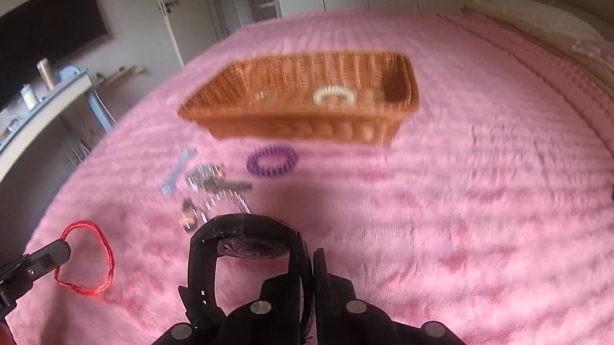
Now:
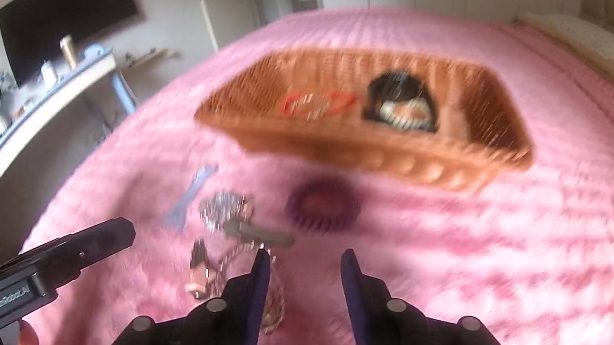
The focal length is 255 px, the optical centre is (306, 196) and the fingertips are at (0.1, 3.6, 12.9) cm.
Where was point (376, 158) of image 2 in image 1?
[306, 127]
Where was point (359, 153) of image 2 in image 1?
[294, 125]
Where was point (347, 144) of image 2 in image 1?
[284, 118]
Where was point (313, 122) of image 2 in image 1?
[261, 105]
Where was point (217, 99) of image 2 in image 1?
[192, 101]
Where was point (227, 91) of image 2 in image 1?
[199, 95]
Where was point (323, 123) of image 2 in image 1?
[267, 105]
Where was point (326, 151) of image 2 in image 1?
[272, 128]
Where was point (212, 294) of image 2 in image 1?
[200, 225]
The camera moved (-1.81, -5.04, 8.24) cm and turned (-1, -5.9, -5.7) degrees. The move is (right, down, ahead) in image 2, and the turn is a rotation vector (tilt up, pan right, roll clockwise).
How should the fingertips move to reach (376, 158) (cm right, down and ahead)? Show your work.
Match in image 1: (306, 127)
Lens distortion: too large to triangulate
Depth ≈ 18.1 cm
Right of the camera ≈ 5.1 cm
Down from the camera ≈ -2.8 cm
From the fingertips = (right, down, depth) - fingertips = (5.1, -2.8, 18.1) - (0.1, 3.6, 12.9) = (5.0, -6.4, 5.2) cm
Would the fingertips close on that exact spot? no
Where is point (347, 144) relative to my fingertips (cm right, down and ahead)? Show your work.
Match in image 1: (284, 118)
Lens distortion: too large to triangulate
Depth ≈ 16.1 cm
Right of the camera = (x - centre x) × depth / focal length = (347 - 306) × 16.1 / 255 = 2.6 cm
Down from the camera = (y - centre y) × depth / focal length = (144 - 196) × 16.1 / 255 = -3.3 cm
From the fingertips = (right, down, depth) - fingertips = (2.6, -3.3, 16.1) - (0.1, 3.6, 12.9) = (2.5, -6.9, 3.2) cm
Would the fingertips close on that exact spot? no
